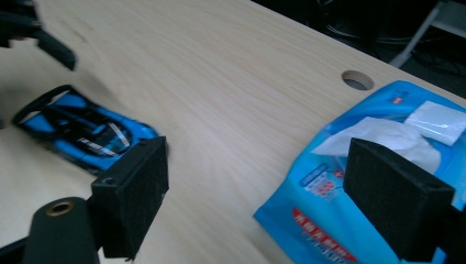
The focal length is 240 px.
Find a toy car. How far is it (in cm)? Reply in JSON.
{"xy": [82, 131], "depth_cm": 23.5}
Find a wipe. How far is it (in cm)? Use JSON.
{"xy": [437, 120], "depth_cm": 20.8}
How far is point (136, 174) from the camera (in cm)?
7.0
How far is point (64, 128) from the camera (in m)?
0.23
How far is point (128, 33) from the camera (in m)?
0.40
